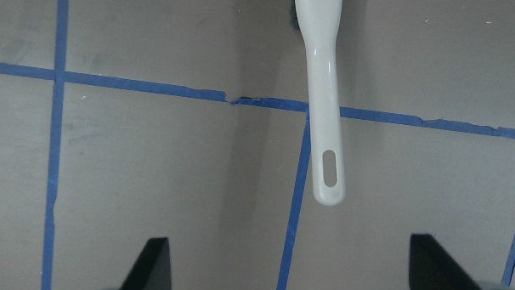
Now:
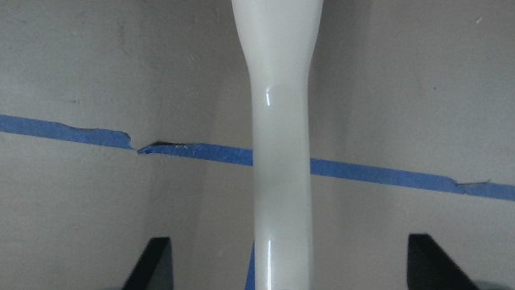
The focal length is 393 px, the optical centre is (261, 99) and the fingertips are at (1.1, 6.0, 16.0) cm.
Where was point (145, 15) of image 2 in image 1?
[238, 22]
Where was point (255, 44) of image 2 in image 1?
[308, 24]
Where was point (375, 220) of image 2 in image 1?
[374, 145]
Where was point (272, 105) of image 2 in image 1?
[318, 60]
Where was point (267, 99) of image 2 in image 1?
[315, 57]
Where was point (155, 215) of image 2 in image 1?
[239, 144]
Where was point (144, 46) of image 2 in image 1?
[237, 39]
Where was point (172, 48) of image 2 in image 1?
[252, 40]
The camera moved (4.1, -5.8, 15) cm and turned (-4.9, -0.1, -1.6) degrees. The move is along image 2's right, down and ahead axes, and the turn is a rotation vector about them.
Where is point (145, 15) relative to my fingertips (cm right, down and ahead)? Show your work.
Same point in image 1: (238, 22)
Lens distortion: small
With the camera's turn undone = (238, 22) rotated by (4.9, 0.1, 1.6) degrees = (241, -14)
Shift in x = 241 - 145 = 96 px
Pixels from centre = 241 - 261 = -20 px
Depth = (focal length · move right - pixels from centre · move ahead) / shift = (393 · 4.1 - (-20) · 15) / 96 = (1611.3 - (-300)) / 96 = 1911.3 / 96 = 19.9 cm
Right of the camera = (x - centre x) · depth / focal length = (145 - 261) · 19.9 / 393 = -5.9 cm
Down from the camera = (y - centre y) · depth / focal length = (15 - 99) · 19.9 / 393 = -4.3 cm
From the fingertips = (right, down, depth) - fingertips = (-5.9, -4.3, 19.9) - (1.1, 6.0, 16.0) = (-7.0, -10.3, 3.9) cm
Would the fingertips close on that exact spot? no
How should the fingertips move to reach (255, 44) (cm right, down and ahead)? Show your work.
Same point in image 1: (308, 24)
Lens distortion: small
With the camera's turn undone = (308, 24) rotated by (4.9, 0.1, 1.6) degrees = (312, -10)
Shift in x = 312 - 255 = 57 px
Pixels from centre = 312 - 261 = 51 px
Depth = (focal length · move right - pixels from centre · move ahead) / shift = (393 · 4.1 - 51 · 15) / 57 = (1611.3 - 765) / 57 = 846.3 / 57 = 14.8 cm
Right of the camera = (x - centre x) · depth / focal length = (255 - 261) · 14.8 / 393 = -0.2 cm
Down from the camera = (y - centre y) · depth / focal length = (44 - 99) · 14.8 / 393 = -2.1 cm
From the fingertips = (right, down, depth) - fingertips = (-0.2, -2.1, 14.8) - (1.1, 6.0, 16.0) = (-1.3, -8.1, -1.2) cm
Would the fingertips close on that exact spot? no
